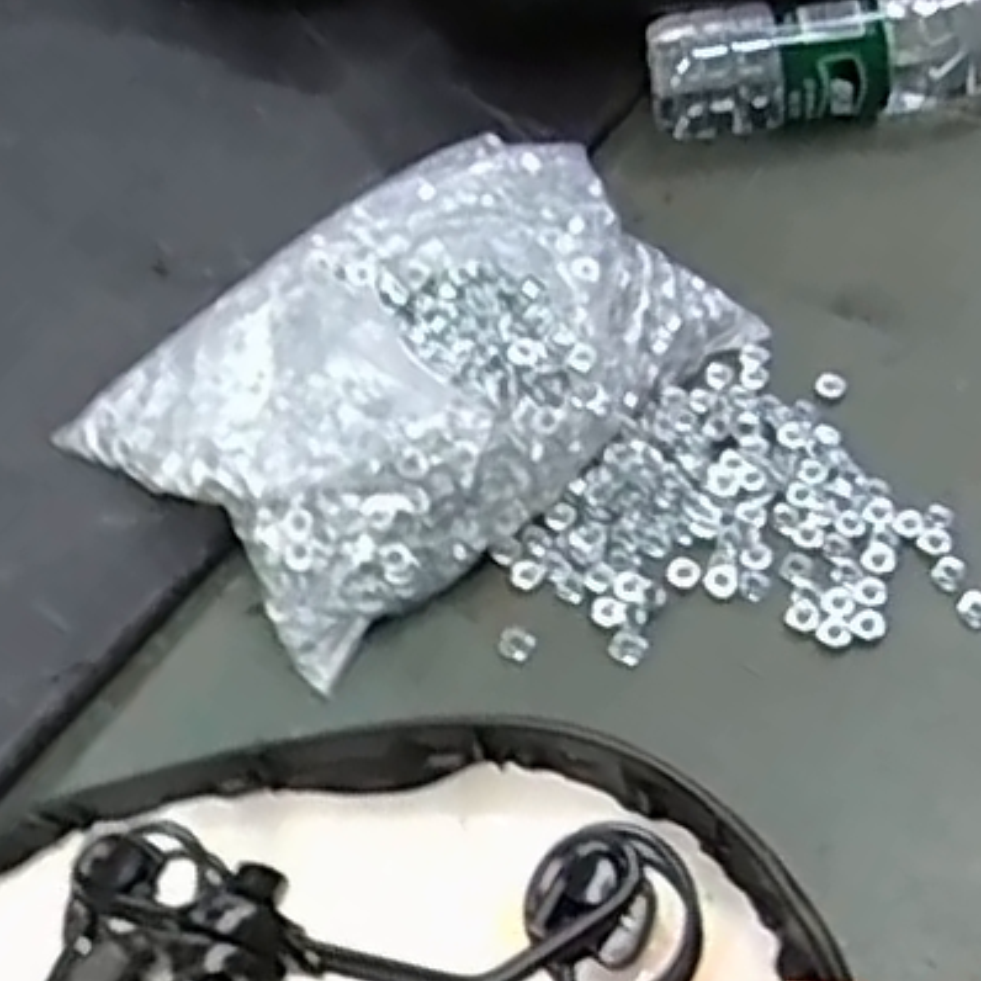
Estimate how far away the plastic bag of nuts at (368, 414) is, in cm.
60.3
